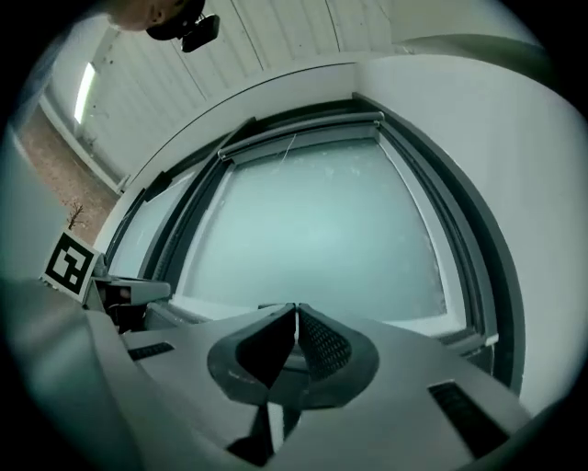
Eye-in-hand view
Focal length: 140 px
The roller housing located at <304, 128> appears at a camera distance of 51.0 cm.
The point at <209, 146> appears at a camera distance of 122.2 cm.
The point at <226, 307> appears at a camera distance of 30.2 cm.
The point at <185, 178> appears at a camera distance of 94.3 cm.
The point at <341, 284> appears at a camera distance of 26.4 cm.
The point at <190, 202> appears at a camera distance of 47.3 cm.
